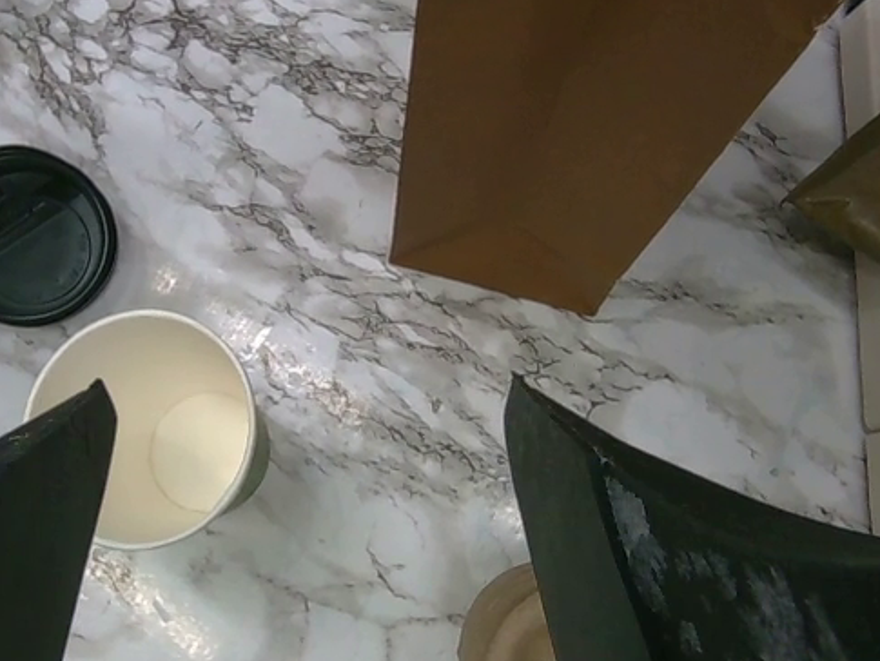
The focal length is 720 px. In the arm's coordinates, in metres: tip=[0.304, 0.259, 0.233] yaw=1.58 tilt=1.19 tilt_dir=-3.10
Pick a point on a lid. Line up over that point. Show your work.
Lid: pixel (17, 226)
Going straight down, the gripper lands at: (356, 490)
Gap right in the image ≈ -0.179 m
Gap up in the image ≈ 0.138 m
Image right, in the arm's axes = (cos(yaw), sin(yaw)) = (cos(1.58), sin(1.58)) = (-0.009, 1.000)
Image up, in the arm's axes = (-sin(yaw), cos(yaw)) = (-1.000, -0.009)
Move = gap right · image right + gap up · image up = -0.179 · (-0.009, 1.000) + 0.138 · (-1.000, -0.009) = (-0.136, -0.180) m
Goal = tip + move = (0.304, 0.259) + (-0.136, -0.180) = (0.168, 0.079) m
Distance to move = √((-0.136)² + (-0.180)²) = 0.226 m
Lined up before moving (within 0.02 m)? 0.226 ≥ 0.02, so no
